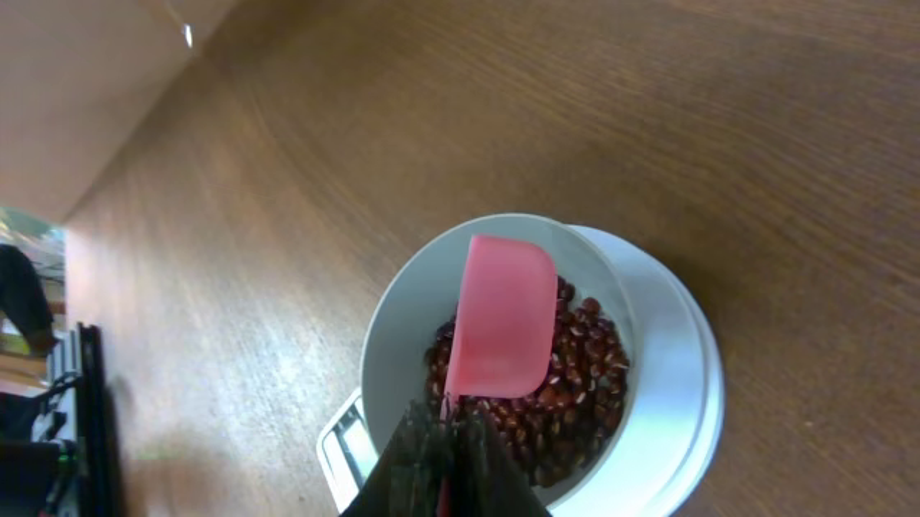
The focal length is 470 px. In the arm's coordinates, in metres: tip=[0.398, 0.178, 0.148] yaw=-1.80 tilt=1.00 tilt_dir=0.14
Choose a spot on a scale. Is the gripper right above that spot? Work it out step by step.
Scale: at (647, 478)
Spot straight below the gripper: (597, 462)
Error right in the picture ≈ 0.016 m
Error up in the picture ≈ -0.006 m
Picture right, in the arm's axes = (cos(yaw), sin(yaw)) = (cos(-1.80), sin(-1.80)) = (-0.227, -0.974)
Picture up, in the arm's axes = (-sin(yaw), cos(yaw)) = (0.974, -0.227)
Move = error right · picture right + error up · picture up = 0.016 · (-0.227, -0.974) + (-0.006) · (0.974, -0.227) = (-0.009, -0.014) m
Goal = tip + move = (0.398, 0.178) + (-0.009, -0.014) = (0.389, 0.164) m
Length of the move = √((-0.009)² + (-0.014)²) = 0.017 m
Lined up (within 0.02 m)? 0.017 < 0.02, so yes
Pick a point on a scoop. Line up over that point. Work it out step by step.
Scoop: at (506, 310)
Spot straight below the gripper: (597, 462)
Error right in the picture ≈ 0.009 m (as if seen from straight overhead; perspective puts the point's pixel left of the landing spot)
Error up in the picture ≈ 0.026 m
Picture right, in the arm's axes = (cos(yaw), sin(yaw)) = (cos(-1.80), sin(-1.80)) = (-0.227, -0.974)
Picture up, in the arm's axes = (-sin(yaw), cos(yaw)) = (0.974, -0.227)
Move = error right · picture right + error up · picture up = 0.009 · (-0.227, -0.974) + 0.026 · (0.974, -0.227) = (0.023, -0.015) m
Goal = tip + move = (0.398, 0.178) + (0.023, -0.015) = (0.421, 0.163) m
Length of the move = √(0.023² + (-0.015)²) = 0.027 m
Lined up before moving (within 0.02 m)? 0.027 ≥ 0.02, so no
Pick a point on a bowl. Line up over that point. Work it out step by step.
Bowl: at (417, 306)
Spot straight below the gripper: (597, 462)
Error right in the picture ≈ -0.073 m
Error up in the picture ≈ 0.070 m
Picture right, in the arm's axes = (cos(yaw), sin(yaw)) = (cos(-1.80), sin(-1.80)) = (-0.227, -0.974)
Picture up, in the arm's axes = (-sin(yaw), cos(yaw)) = (0.974, -0.227)
Move = error right · picture right + error up · picture up = -0.073 · (-0.227, -0.974) + 0.070 · (0.974, -0.227) = (0.085, 0.055) m
Goal = tip + move = (0.398, 0.178) + (0.085, 0.055) = (0.483, 0.233) m
Length of the move = √(0.085² + 0.055²) = 0.101 m
Lined up before moving (within 0.02 m)? 0.101 ≥ 0.02, so no
